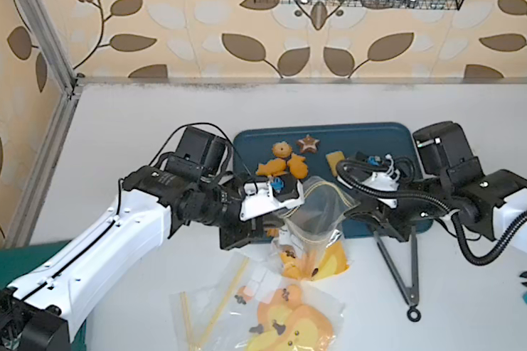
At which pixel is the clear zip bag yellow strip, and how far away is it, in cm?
(217, 317), 88.3 cm
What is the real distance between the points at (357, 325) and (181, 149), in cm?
43.5
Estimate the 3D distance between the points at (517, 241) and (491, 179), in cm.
9.5
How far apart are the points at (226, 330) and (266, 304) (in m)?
0.079
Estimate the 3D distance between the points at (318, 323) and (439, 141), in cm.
38.8
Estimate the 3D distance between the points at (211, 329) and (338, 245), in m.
0.253
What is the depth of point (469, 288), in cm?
91.4
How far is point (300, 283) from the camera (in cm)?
91.3
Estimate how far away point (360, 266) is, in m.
0.933
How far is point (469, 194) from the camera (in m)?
0.636
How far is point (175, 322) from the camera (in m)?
0.878
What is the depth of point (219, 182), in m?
0.698
